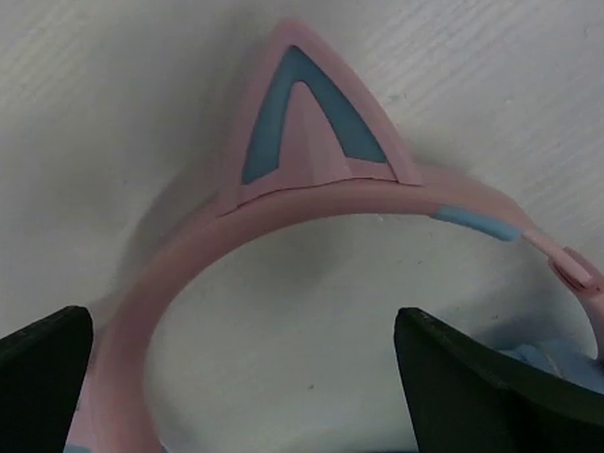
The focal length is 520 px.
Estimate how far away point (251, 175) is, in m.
0.138
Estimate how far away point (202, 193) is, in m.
0.168
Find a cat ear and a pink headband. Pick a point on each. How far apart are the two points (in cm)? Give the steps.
Cat ear: pixel (309, 127), depth ≈ 13.2 cm
Pink headband: pixel (316, 181), depth ≈ 13.5 cm
Gap in the image plane ≈ 1.3 cm
Depth gap = 13.5 - 13.2 = 0.3 cm
Distance = √(gap in the image plane² + depth gap²) = √(1.3² + 0.3²) = 1.3 cm
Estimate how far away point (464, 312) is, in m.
0.198
